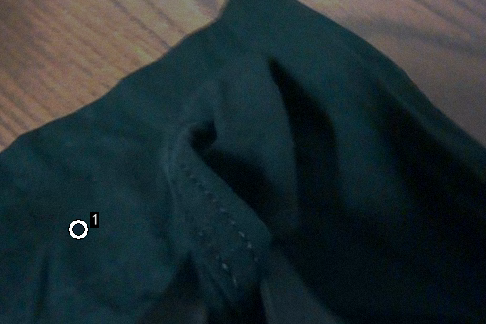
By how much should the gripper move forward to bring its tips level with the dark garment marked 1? Approx. 1.5 in.
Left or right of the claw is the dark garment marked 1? Left.
